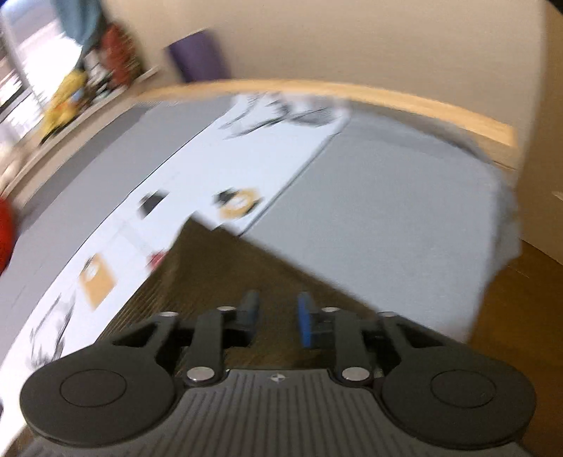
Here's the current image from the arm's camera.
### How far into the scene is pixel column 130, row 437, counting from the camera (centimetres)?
Roughly 3 cm

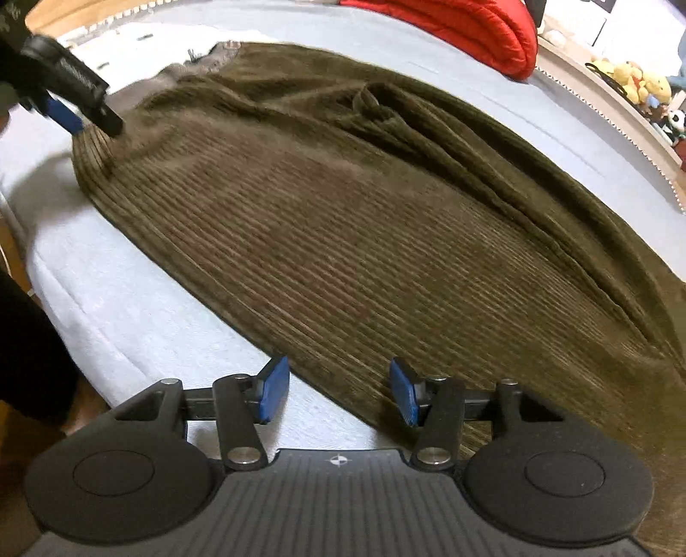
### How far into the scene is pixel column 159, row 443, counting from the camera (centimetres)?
Roughly 5 cm

